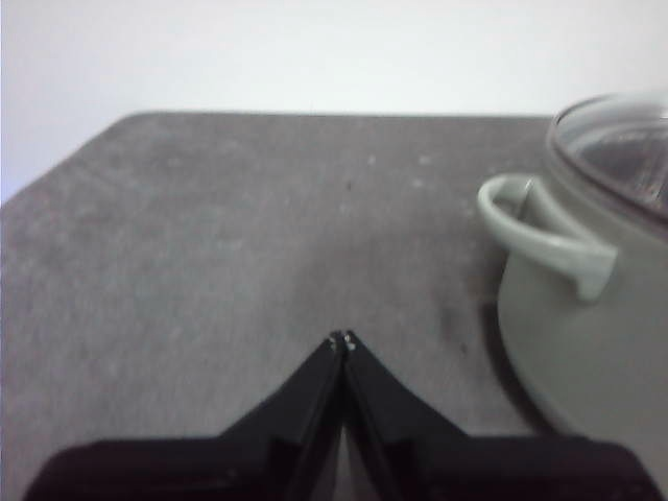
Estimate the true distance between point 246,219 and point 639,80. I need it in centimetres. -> That's roughly 66.8 centimetres.
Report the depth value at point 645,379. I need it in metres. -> Close to 0.179 metres.
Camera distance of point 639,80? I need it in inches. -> It's about 29.1 inches away.
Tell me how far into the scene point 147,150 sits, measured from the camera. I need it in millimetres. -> 596 millimetres from the camera.
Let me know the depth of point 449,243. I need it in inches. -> Around 16.4 inches.
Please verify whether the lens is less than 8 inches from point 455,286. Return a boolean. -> False
